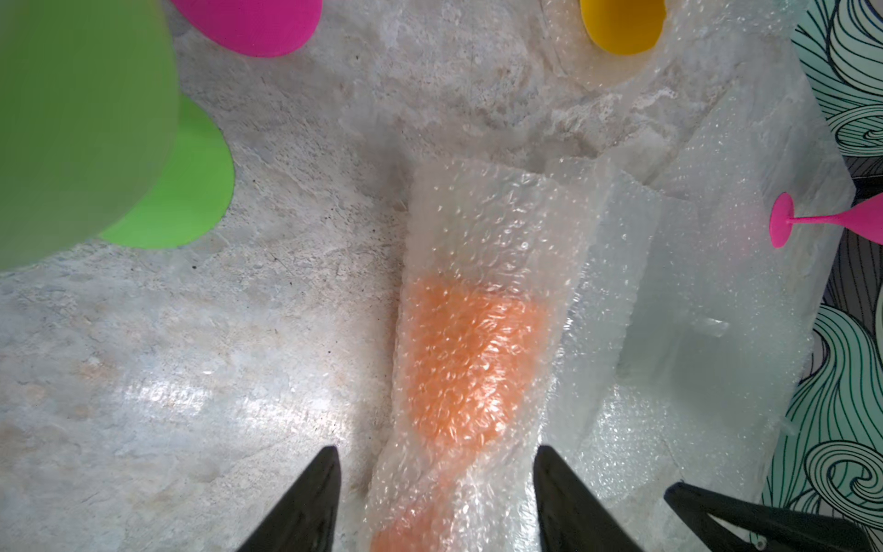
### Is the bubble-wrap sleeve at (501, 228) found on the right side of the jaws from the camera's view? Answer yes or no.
yes

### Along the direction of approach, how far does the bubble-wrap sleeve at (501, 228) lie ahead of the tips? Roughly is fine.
about 0.08 metres

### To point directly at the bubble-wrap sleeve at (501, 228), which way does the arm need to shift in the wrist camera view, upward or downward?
up

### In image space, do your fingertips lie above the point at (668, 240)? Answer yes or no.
no

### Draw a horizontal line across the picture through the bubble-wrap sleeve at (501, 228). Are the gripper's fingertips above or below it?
below

